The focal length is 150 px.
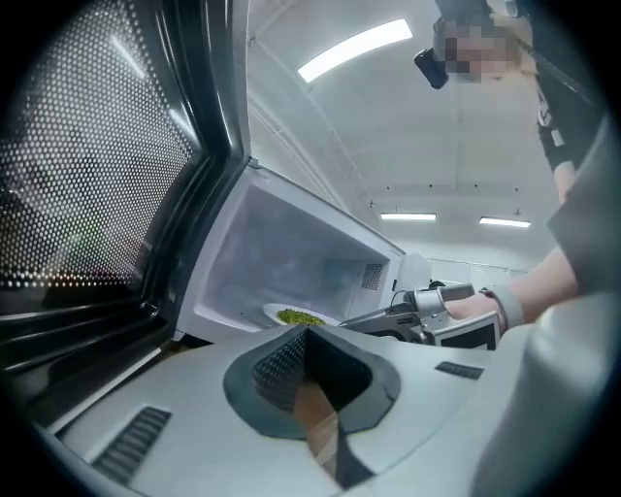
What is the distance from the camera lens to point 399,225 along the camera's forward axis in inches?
155.08

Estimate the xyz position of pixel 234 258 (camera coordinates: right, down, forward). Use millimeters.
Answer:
(-216, 28, 383)

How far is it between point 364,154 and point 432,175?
158.7cm

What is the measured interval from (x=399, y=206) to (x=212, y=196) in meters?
4.509

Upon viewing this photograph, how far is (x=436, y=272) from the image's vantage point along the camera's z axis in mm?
2964

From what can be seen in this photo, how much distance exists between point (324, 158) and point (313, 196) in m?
3.123

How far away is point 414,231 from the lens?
3.622 metres

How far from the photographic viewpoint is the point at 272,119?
1.698m

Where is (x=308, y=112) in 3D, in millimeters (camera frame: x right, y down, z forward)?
(-53, -2298, 1933)

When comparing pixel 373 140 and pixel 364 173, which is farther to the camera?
pixel 364 173

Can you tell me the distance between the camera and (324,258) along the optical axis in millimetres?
492

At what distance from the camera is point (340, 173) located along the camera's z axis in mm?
3088

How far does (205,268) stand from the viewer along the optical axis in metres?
0.147

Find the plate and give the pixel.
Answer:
[275,311]

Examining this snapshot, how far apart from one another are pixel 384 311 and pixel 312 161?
2.697 meters

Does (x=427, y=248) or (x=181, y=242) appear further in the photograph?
(x=427, y=248)

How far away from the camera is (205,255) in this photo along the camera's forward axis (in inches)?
5.70

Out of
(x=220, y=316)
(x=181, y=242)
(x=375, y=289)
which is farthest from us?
(x=375, y=289)
